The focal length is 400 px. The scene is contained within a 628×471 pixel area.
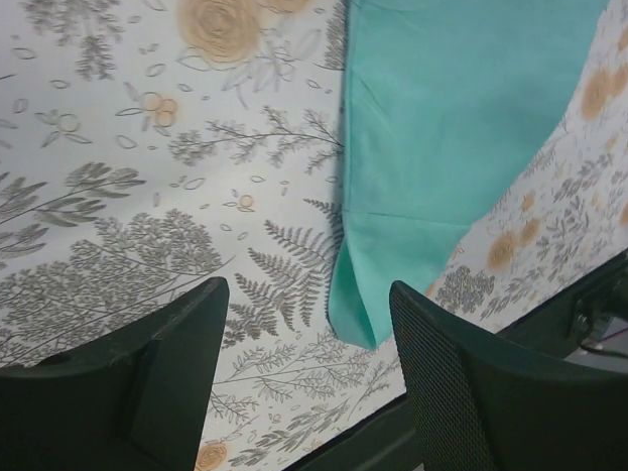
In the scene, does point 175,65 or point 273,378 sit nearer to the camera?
point 175,65

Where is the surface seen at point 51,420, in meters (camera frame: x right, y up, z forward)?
(-0.036, -0.025, 0.052)

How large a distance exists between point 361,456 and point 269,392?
0.162 meters

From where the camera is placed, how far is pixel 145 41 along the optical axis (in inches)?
6.92

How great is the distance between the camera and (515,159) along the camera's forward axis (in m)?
0.279

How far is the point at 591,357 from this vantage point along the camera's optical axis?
0.609m

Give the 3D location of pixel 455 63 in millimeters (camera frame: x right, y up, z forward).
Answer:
(90, 109, 251)

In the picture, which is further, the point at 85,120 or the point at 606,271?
the point at 606,271

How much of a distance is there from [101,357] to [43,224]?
138 mm

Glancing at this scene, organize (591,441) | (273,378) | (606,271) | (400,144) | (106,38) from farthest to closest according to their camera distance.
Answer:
(606,271)
(273,378)
(400,144)
(106,38)
(591,441)

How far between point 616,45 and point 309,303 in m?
0.368

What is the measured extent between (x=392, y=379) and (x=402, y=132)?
0.766 ft

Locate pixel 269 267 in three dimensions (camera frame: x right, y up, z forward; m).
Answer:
(-0.028, -0.021, 0.253)

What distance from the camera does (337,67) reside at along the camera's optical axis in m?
0.229

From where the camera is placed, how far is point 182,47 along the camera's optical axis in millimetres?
184

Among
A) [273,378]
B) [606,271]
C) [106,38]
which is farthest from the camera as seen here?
[606,271]

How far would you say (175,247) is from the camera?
0.709 feet

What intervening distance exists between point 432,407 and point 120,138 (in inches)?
6.79

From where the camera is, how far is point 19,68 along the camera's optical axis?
0.513 feet

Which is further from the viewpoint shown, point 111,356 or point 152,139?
point 152,139

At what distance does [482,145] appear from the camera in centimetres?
26.8

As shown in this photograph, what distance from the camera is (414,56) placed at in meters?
0.242

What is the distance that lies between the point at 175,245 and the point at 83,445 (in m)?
0.163
